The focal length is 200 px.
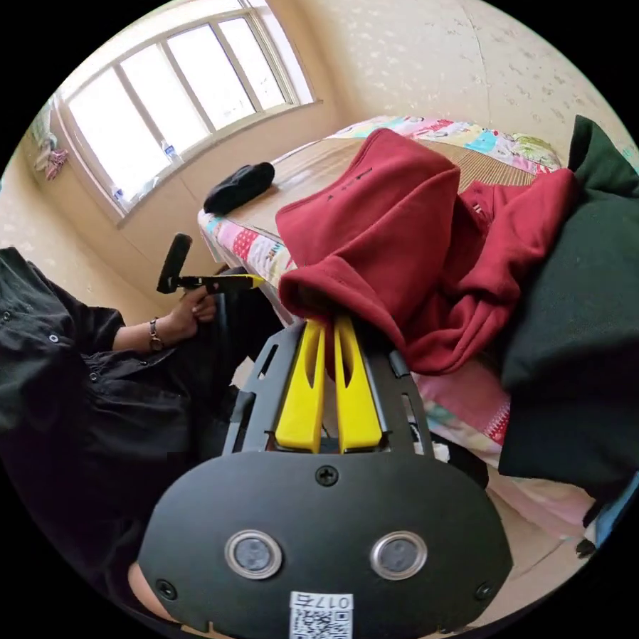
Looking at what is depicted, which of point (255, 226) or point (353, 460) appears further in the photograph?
point (255, 226)

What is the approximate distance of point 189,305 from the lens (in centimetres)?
39.9

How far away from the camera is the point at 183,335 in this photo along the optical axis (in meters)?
0.40

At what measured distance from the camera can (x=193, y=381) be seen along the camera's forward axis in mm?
371

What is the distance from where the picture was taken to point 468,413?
7.36 inches

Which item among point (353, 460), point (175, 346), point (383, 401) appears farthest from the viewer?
point (175, 346)

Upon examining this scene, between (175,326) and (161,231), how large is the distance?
1459 millimetres

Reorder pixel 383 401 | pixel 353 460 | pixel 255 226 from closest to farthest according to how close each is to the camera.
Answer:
pixel 353 460 → pixel 383 401 → pixel 255 226

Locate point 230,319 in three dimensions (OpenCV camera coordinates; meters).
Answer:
(-0.242, -0.001, 0.507)

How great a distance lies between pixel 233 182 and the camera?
0.66 m

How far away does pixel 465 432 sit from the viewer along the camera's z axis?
0.19 m

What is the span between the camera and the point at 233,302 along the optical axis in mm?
526

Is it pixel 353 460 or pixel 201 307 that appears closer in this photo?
pixel 353 460

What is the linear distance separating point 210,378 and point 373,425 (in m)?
0.45

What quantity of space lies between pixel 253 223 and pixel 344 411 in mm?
642

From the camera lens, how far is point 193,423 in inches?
11.38

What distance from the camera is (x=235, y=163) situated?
1282 millimetres

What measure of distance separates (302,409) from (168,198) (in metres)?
1.85

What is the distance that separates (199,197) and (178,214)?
0.721 ft

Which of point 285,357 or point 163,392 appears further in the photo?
point 163,392

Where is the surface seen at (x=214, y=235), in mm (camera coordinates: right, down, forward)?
(-437, -345, 719)

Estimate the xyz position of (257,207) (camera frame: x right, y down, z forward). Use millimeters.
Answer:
(-237, -425, 668)
